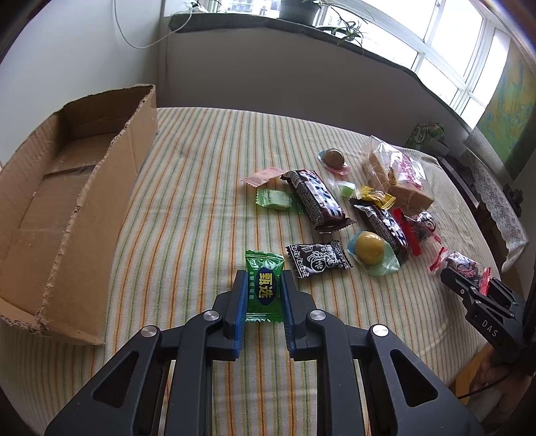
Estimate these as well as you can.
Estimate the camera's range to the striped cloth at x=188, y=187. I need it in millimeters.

Approximately 174mm.

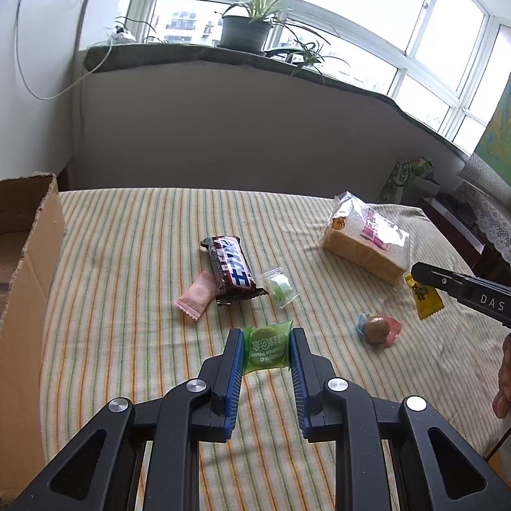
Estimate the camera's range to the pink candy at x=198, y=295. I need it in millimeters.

Approximately 198mm.

